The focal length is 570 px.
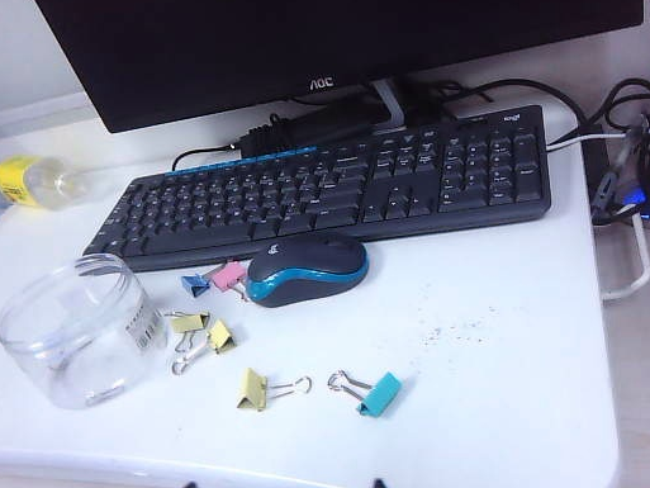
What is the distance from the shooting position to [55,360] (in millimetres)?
398

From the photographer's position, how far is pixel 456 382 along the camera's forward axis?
332 mm

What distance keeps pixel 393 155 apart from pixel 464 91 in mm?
147

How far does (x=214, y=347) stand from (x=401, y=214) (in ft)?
0.579

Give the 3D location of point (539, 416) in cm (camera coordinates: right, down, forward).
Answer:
(11.3, 9.1, 29.8)

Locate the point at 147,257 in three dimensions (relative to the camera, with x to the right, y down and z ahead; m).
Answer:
(-0.164, 0.013, 0.539)

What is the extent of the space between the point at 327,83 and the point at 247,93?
0.085m

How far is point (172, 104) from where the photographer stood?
0.617 meters

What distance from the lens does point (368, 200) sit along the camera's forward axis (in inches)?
19.15

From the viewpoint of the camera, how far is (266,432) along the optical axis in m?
0.347

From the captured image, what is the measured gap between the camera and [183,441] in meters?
0.363

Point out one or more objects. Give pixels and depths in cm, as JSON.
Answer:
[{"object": "teal clip", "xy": [370, 393], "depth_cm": 32.6}, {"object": "keyboard", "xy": [337, 184], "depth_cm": 51.6}, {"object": "blue mouse", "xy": [305, 269], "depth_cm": 42.3}, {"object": "box", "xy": [82, 330], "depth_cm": 39.1}, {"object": "clips", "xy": [222, 333], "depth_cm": 42.3}]

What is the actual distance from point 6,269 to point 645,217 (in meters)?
0.651

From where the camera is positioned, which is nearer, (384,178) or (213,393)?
(213,393)

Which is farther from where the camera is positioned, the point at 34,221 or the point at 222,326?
the point at 34,221

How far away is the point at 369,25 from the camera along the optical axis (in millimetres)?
510

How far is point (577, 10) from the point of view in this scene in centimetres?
45.8

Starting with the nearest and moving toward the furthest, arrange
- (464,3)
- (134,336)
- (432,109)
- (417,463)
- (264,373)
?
(417,463), (264,373), (134,336), (464,3), (432,109)
